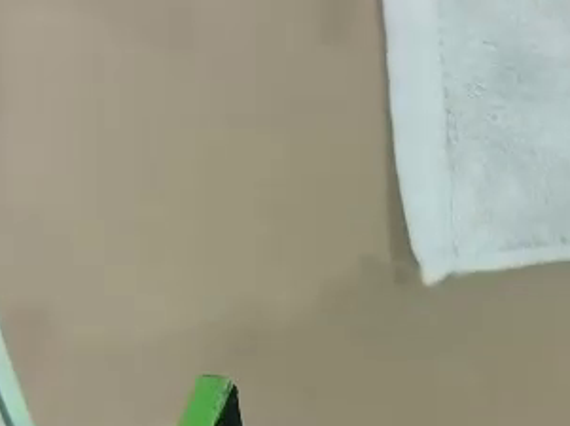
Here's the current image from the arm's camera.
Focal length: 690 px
Estimate depth: point (105, 425). A rough figure will do. Use a full sentence.
Looking through the camera, point (105, 425) is about 276 mm away.

How far away from the viewer does point (472, 192) sit? A rough figure will do. Use a full sentence.
In this image, the depth of point (472, 192) is roughly 241 mm.

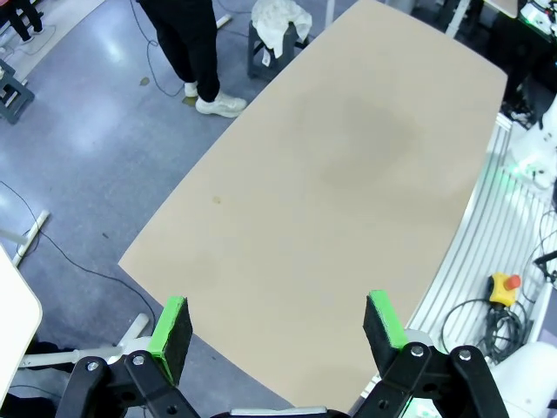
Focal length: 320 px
Estimate depth: the bare tan table seen at (331, 174). A rough figure will do. Use a full sentence.
Looking through the camera, the bare tan table seen at (331, 174) is about 717 mm away.

How far away from the viewer does point (47, 100) sit? A rough figure will do. Use a full sentence.
In this image, the depth of point (47, 100) is roughly 2044 mm.

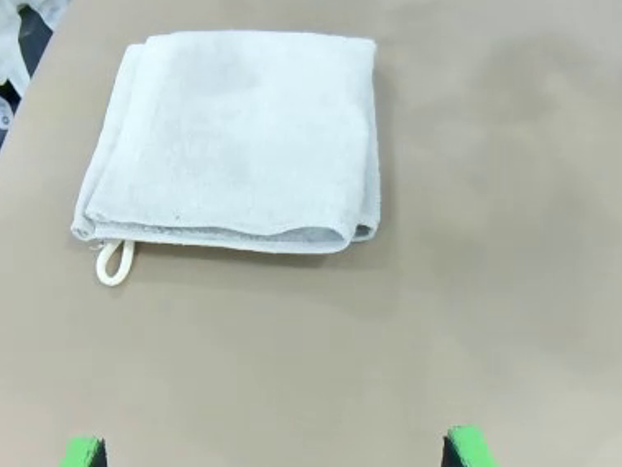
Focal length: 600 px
Estimate depth: point (171, 426). A rough figure will do. Use a full sentence.
Looking through the camera, point (171, 426) is about 297 mm away.

How far away from the viewer does the towel seen at (236, 137) sit? A rough figure will do. Use a full sentence.
In this image, the depth of the towel seen at (236, 137) is roughly 387 mm.

